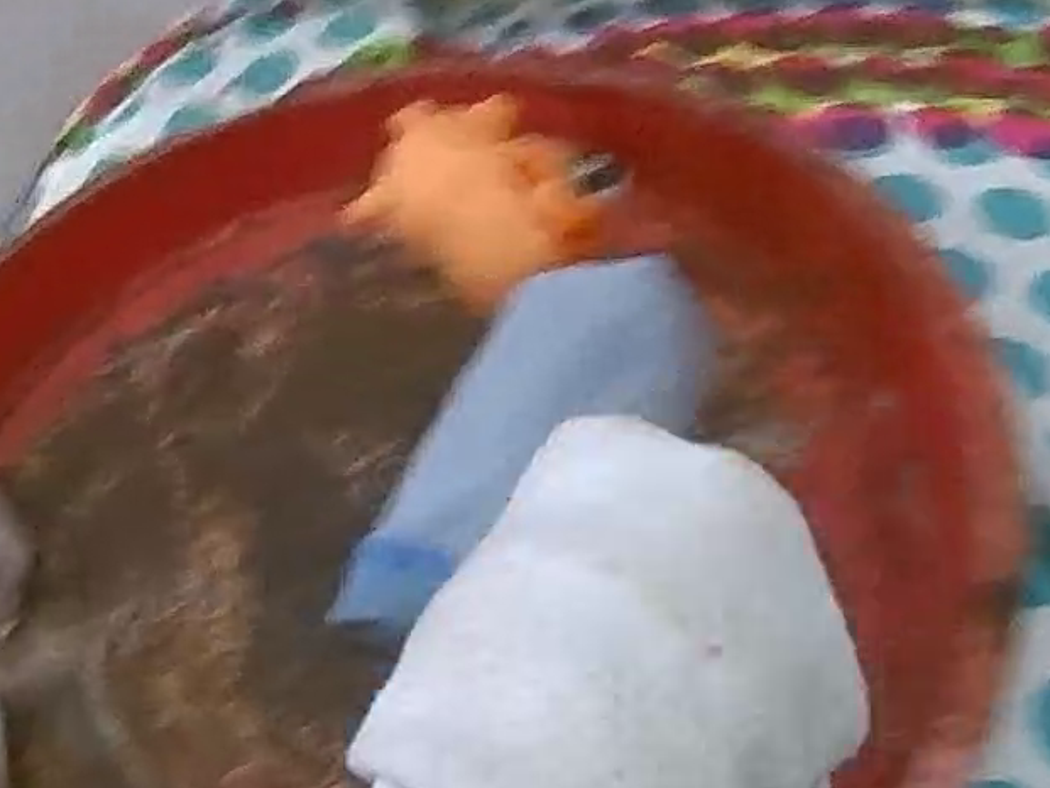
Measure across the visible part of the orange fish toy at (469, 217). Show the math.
True span: about 4.5 cm
Endpoints: (432, 273), (527, 131)
Apparent span = sqrt((527 - 432)^2 + (273 - 131)^2) = 171 px
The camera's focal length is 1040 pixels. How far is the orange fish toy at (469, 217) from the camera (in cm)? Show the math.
Distance = focal length * true span / apparent span = 1040 * 4.5 / 171 = 27.4 cm
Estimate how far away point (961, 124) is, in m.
0.31
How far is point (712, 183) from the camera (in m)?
0.29
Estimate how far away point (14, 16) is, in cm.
43.8
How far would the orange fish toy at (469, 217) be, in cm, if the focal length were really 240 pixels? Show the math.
Distance = focal length * true span / apparent span = 240 * 4.5 / 171 = 6.3 cm
